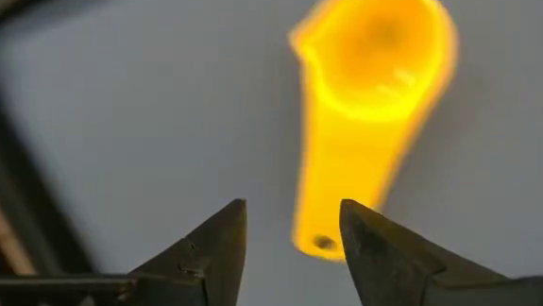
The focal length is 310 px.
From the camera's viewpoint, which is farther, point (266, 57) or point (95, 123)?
point (95, 123)

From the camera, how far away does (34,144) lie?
18.0 centimetres

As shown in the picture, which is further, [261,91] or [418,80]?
[261,91]

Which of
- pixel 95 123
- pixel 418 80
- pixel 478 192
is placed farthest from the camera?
pixel 95 123

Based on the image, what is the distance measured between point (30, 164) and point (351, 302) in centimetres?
20.4

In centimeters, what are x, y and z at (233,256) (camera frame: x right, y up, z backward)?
(-1.0, -2.8, -8.3)

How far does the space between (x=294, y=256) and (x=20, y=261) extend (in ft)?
0.550

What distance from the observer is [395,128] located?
5.02 inches

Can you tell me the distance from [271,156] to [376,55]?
0.224ft

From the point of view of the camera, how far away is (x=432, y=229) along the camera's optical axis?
0.153m

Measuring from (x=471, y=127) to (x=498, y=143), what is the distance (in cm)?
1.4

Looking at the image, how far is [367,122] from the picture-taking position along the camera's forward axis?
12.8cm

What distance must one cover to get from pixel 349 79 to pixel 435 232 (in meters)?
0.089

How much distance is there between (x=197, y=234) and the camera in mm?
76

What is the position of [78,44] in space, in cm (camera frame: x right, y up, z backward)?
(-10.5, 5.9, -16.5)

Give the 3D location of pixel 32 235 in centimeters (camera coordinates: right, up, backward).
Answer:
(-14.0, -4.9, -17.4)

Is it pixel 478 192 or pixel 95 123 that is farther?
pixel 95 123

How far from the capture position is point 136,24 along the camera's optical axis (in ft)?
0.519

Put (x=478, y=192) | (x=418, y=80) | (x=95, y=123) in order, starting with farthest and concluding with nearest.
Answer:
(x=95, y=123) > (x=478, y=192) > (x=418, y=80)

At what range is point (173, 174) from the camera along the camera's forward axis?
17.0 centimetres

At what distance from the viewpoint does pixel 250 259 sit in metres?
0.171

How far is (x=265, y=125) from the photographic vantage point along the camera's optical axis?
0.515 ft

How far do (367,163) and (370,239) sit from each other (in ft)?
0.192
